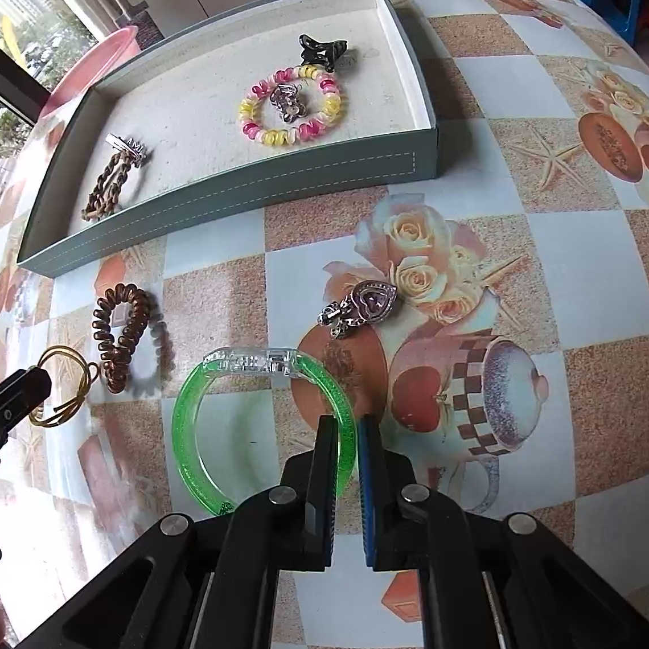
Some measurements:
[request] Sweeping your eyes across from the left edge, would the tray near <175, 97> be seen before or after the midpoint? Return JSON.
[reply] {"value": "before"}
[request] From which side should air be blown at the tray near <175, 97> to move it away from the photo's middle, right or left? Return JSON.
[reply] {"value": "right"}
